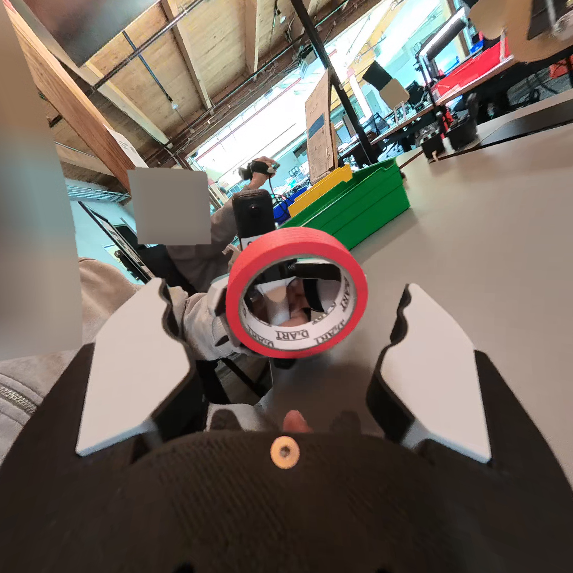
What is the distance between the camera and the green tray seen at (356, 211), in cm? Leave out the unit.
46.9

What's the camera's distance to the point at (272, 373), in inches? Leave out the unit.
12.6

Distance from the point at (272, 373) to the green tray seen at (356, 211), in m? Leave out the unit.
0.340

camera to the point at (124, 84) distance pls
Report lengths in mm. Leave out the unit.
3588

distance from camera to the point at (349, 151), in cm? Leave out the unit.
407.0

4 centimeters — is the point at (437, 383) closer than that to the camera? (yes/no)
No.

